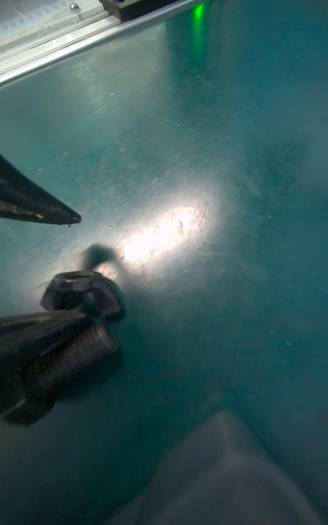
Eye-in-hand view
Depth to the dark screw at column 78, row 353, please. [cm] The dark screw at column 78, row 353 sits about 7.6 centimetres away.
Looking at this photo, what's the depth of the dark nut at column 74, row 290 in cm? Depth: 9.3 centimetres.
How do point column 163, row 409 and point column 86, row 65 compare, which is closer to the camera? It looks like point column 163, row 409 is nearer.
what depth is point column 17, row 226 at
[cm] The camera is 11.9 centimetres from point column 17, row 226.
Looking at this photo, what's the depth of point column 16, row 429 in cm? 8.0 centimetres.
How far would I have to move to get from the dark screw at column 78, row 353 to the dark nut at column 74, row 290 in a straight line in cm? Somewhere around 3.0 centimetres.
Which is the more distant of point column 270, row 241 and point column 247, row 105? Point column 247, row 105 sits farther back.
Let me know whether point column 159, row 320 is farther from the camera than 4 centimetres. Yes
